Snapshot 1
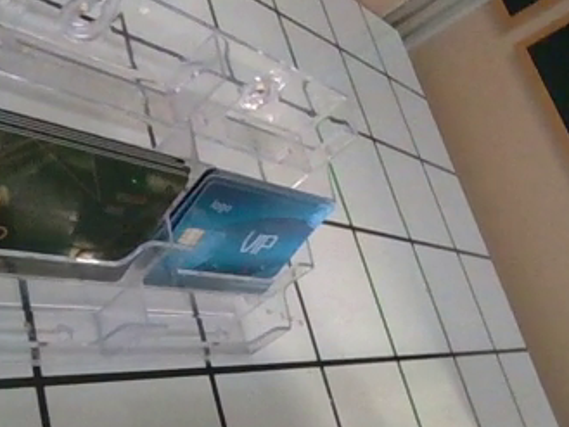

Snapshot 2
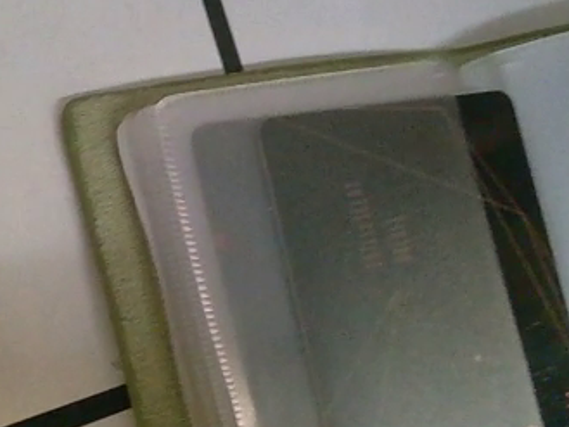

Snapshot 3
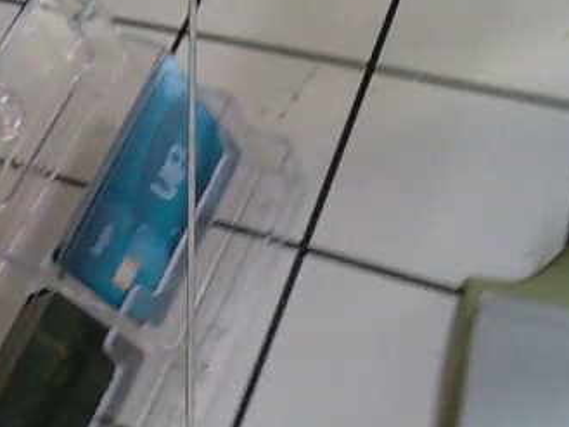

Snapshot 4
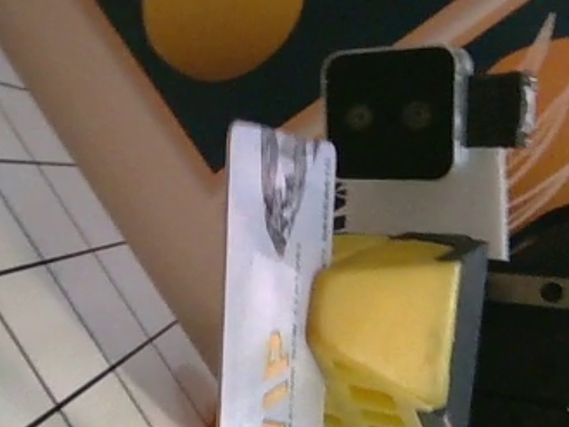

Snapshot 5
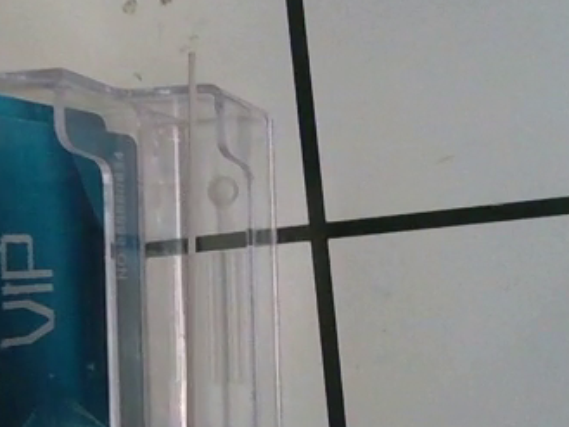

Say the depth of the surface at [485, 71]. Roughly 162 mm
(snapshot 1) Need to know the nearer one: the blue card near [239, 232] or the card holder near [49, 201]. The card holder
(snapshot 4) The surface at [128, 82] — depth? Roughly 765 mm
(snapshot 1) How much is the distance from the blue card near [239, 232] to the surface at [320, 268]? Roughly 171 mm
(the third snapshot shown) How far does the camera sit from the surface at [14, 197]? Roughly 323 mm
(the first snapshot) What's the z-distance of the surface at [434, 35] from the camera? Roughly 891 mm
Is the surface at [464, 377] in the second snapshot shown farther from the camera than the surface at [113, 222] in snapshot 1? Nope
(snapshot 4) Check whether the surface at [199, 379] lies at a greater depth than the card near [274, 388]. Yep
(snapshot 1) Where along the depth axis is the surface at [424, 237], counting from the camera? Roughly 631 mm
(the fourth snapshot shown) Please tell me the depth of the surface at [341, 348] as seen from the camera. Roughly 144 mm
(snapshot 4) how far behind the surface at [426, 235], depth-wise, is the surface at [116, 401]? Roughly 291 mm
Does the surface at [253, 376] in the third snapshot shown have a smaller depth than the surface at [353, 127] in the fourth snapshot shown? Nope
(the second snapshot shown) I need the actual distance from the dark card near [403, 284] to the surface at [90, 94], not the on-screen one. Roughly 62 mm
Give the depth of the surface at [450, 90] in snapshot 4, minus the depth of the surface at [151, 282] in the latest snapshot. 51 mm
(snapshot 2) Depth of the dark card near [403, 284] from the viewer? Roughly 121 mm
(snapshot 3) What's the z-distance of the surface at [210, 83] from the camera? Roughly 346 mm
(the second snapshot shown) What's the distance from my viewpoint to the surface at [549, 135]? Roughly 143 mm
